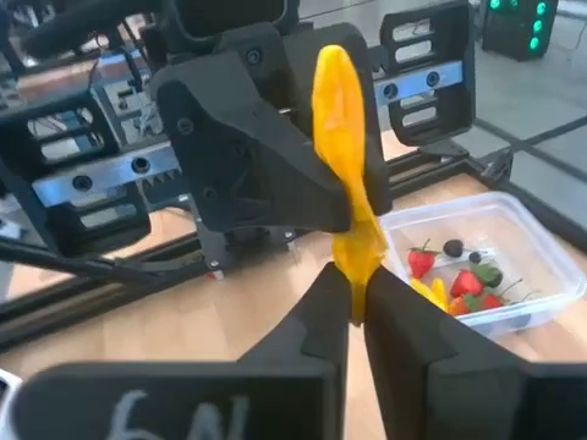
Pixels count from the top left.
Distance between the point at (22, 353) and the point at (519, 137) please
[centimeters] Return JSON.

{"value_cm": 246.4}

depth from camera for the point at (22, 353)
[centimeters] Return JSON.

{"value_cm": 51.3}

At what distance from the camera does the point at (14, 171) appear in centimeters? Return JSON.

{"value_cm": 13.7}

